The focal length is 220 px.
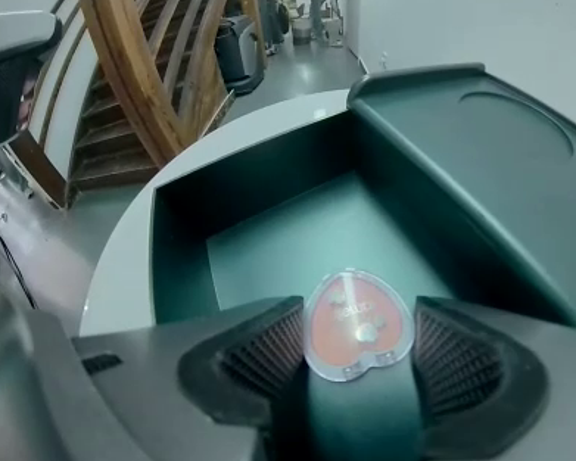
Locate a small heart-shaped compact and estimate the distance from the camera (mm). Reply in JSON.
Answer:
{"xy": [358, 326], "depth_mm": 104}

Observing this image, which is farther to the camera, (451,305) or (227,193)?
(227,193)

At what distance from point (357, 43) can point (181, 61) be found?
190.9 cm

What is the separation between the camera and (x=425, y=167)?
79mm

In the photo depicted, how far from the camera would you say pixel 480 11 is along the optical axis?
0.802ft

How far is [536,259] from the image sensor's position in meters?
0.044

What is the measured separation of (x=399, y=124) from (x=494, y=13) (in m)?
0.605

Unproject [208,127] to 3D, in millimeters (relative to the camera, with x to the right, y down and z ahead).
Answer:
(-628, -738, 1588)

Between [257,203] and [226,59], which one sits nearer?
[257,203]

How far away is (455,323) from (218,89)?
2152mm

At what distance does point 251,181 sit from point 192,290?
7.1cm

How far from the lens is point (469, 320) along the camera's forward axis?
0.058 m

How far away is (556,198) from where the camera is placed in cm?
4.9

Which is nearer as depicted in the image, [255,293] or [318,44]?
[255,293]

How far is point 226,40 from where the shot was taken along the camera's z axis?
5.205ft

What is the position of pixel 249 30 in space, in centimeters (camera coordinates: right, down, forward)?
(-51.3, -189.5, 170.7)

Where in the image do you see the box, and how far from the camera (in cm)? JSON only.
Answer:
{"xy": [257, 243], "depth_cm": 15.4}

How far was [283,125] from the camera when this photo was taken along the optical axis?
0.777 ft

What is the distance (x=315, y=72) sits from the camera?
2.089m
